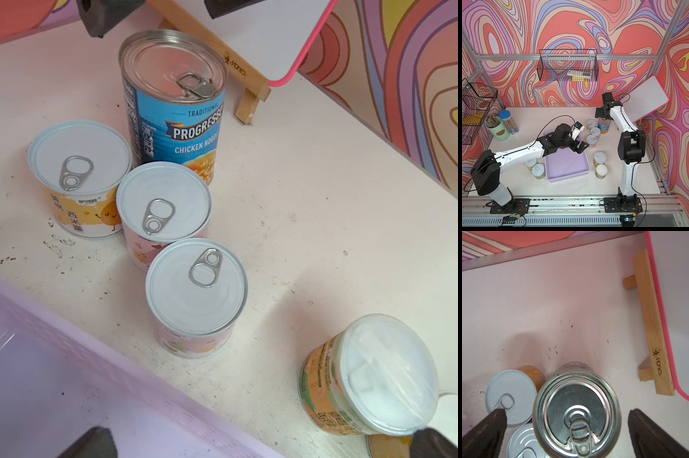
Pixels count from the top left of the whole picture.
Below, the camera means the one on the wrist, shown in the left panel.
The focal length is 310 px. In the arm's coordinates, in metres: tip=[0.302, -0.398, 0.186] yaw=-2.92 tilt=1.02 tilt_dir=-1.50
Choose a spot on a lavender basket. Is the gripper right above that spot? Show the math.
Lavender basket: at (15, 420)
Spot straight below the gripper: (206, 456)
Error right in the picture ≈ -0.134 m
Error up in the picture ≈ 0.019 m
Picture right, in the arm's axes = (cos(yaw), sin(yaw)) = (cos(-2.92), sin(-2.92)) = (-0.976, -0.220)
Picture up, in the arm's axes = (-sin(yaw), cos(yaw)) = (0.220, -0.976)
Move = error right · picture right + error up · picture up = -0.134 · (-0.976, -0.220) + 0.019 · (0.220, -0.976) = (0.135, 0.011) m
Goal = tip + move = (0.302, -0.398) + (0.135, 0.011) = (0.437, -0.387) m
Length of the move = √(0.135² + 0.011²) = 0.135 m
Lined up (within 0.02 m)? 0.135 ≥ 0.02, so no
